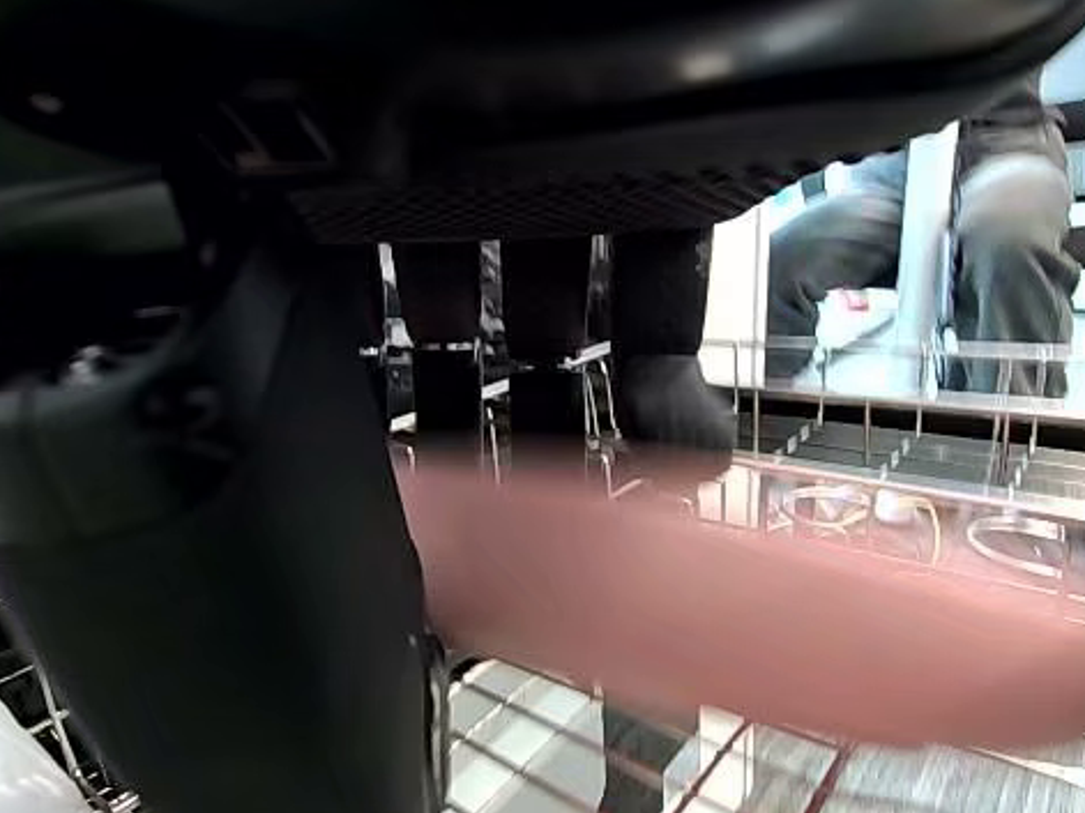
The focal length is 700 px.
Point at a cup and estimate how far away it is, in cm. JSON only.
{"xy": [752, 613], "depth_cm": 10.8}
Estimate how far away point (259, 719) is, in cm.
5.6
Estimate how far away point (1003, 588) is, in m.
0.11
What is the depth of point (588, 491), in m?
0.12
